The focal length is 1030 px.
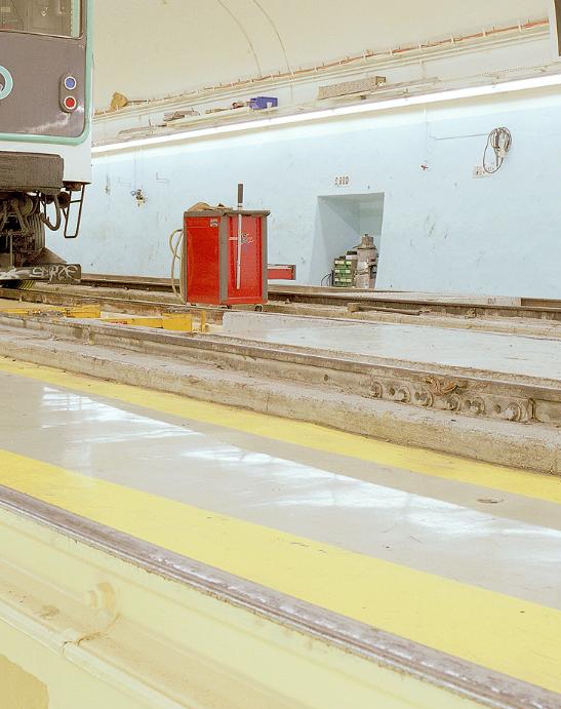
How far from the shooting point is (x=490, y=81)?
1052 centimetres

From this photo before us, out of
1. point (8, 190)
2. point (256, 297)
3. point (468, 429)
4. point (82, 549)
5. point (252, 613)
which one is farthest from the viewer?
point (256, 297)

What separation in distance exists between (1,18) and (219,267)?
8.75 feet

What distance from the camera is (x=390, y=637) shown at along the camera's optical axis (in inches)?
49.9

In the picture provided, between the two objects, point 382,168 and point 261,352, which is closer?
point 261,352

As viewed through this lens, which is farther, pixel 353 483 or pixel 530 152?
pixel 530 152

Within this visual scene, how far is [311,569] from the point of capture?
176cm

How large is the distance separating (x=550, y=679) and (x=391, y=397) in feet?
6.77

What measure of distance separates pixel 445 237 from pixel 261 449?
30.3ft

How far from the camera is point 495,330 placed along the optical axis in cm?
642

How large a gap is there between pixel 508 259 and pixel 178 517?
31.2 feet

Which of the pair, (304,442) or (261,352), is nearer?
(304,442)

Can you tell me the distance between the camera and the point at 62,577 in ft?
5.78

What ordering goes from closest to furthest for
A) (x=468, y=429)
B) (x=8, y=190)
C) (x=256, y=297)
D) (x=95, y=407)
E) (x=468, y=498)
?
(x=468, y=498), (x=468, y=429), (x=95, y=407), (x=8, y=190), (x=256, y=297)

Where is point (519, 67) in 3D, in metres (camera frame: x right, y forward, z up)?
(2.45, 10.38, 2.95)

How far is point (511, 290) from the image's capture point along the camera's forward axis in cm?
1104

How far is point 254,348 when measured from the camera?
13.7ft

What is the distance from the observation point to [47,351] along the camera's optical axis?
4471mm

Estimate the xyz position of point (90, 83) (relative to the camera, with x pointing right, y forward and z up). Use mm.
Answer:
(-1407, 7421, 2005)

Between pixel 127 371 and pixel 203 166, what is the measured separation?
1175 centimetres

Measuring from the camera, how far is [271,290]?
9.56 meters

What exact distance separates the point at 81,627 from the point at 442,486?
3.56 feet

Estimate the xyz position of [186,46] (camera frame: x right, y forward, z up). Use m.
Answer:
(-1.31, 13.85, 4.26)
